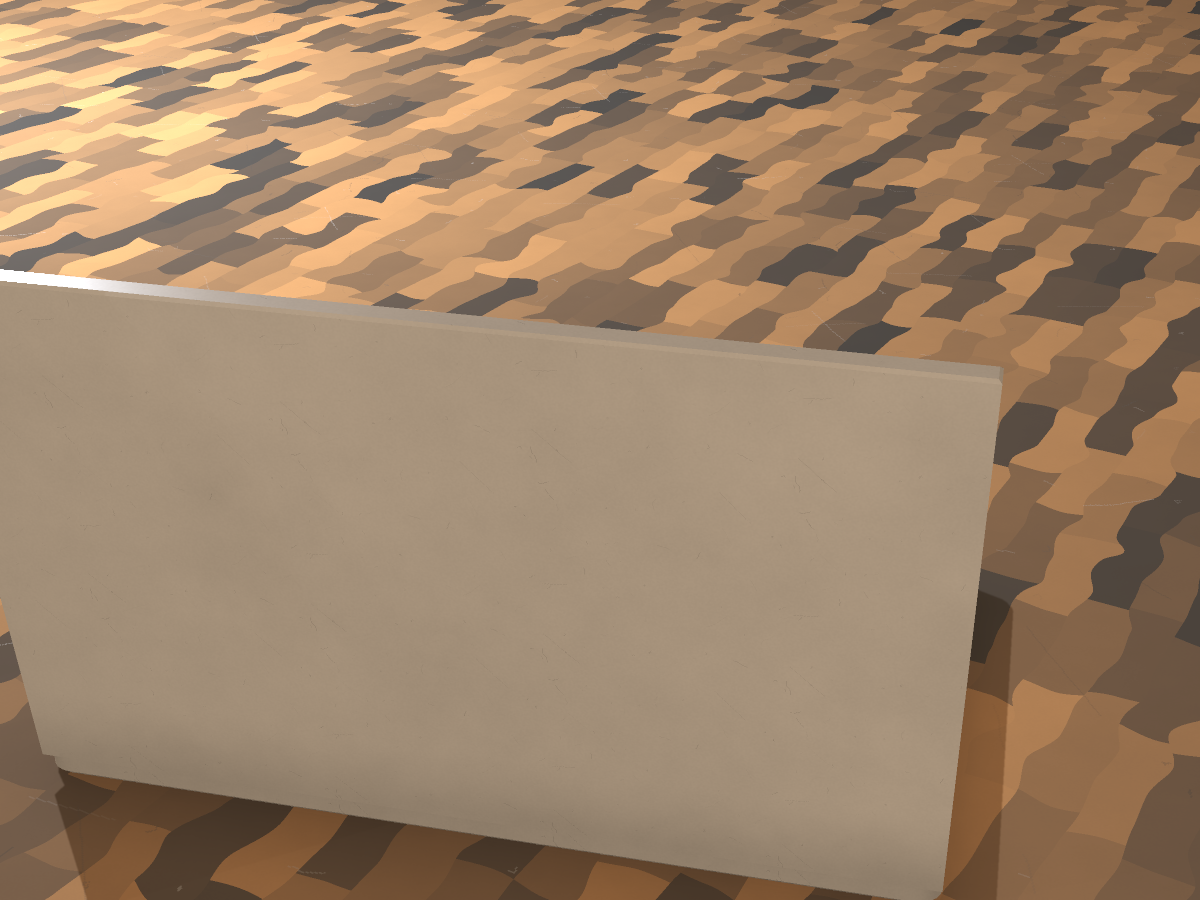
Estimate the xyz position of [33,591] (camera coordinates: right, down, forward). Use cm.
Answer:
(-18.3, 4.6, 59.6)

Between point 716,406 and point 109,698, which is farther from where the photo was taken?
point 109,698

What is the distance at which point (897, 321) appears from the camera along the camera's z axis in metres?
1.02

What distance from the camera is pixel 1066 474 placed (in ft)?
2.82

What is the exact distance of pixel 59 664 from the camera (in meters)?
0.61

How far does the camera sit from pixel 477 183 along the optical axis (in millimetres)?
1235

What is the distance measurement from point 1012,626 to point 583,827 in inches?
8.86

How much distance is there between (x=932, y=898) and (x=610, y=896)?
102mm

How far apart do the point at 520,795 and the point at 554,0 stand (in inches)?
48.93

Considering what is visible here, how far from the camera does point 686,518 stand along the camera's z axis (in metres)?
0.52

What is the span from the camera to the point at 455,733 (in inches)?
23.20

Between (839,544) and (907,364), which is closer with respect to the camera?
(907,364)

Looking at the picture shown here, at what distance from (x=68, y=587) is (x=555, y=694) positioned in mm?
161

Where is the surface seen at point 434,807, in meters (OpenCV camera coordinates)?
(-0.055, 0.118, 0.611)

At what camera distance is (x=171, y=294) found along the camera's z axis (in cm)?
51.9

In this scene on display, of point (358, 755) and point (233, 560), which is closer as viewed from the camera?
point (233, 560)

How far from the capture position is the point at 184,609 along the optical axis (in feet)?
1.92

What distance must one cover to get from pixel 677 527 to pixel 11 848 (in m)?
0.26

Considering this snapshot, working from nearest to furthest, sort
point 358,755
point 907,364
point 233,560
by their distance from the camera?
point 907,364, point 233,560, point 358,755

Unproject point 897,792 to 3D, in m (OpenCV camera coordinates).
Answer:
(0.090, 0.104, 0.560)

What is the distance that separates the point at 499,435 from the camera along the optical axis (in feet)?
1.70

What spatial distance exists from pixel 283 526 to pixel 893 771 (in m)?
0.20

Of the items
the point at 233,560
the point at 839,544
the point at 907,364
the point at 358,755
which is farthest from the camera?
the point at 358,755
